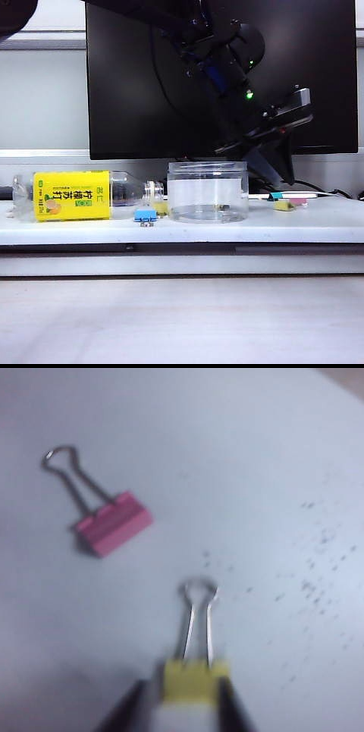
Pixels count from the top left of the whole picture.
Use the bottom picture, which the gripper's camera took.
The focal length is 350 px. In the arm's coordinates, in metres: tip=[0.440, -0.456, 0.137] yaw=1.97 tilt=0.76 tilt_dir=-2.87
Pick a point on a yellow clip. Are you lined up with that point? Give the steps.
Yellow clip: pixel (195, 679)
Going straight down, the gripper lands at: (182, 674)
Gap right in the picture ≈ 0.005 m
Gap up in the picture ≈ -0.002 m
Picture right, in the arm's axes = (cos(yaw), sin(yaw)) = (cos(1.97), sin(1.97)) = (-0.389, 0.921)
Picture up, in the arm's axes = (-sin(yaw), cos(yaw)) = (-0.921, -0.389)
Move = gap right × picture right + gap up × picture up = 0.005 × (-0.389, 0.921) + (-0.002) × (-0.921, -0.389) = (0.000, 0.005) m
Target = tip + move = (0.440, -0.456) + (0.000, 0.005) = (0.440, -0.451) m
Distance to move = √(0.000² + 0.005²) = 0.005 m
Lined up (within 0.02 m)? 0.005 < 0.02, so yes
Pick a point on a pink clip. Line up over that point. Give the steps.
Pink clip: pixel (111, 523)
Going straight down, the gripper lands at: (182, 674)
Gap right in the picture ≈ -0.031 m
Gap up in the picture ≈ 0.055 m
Picture right, in the arm's axes = (cos(yaw), sin(yaw)) = (cos(1.97), sin(1.97)) = (-0.389, 0.921)
Picture up, in the arm's axes = (-sin(yaw), cos(yaw)) = (-0.921, -0.389)
Move = gap right × picture right + gap up × picture up = -0.031 × (-0.389, 0.921) + 0.055 × (-0.921, -0.389) = (-0.039, -0.050) m
Target = tip + move = (0.440, -0.456) + (-0.039, -0.050) = (0.401, -0.506) m
Distance to move = √((-0.039)² + (-0.050)²) = 0.063 m
Lined up already (within 0.02 m)? 0.063 ≥ 0.02, so no
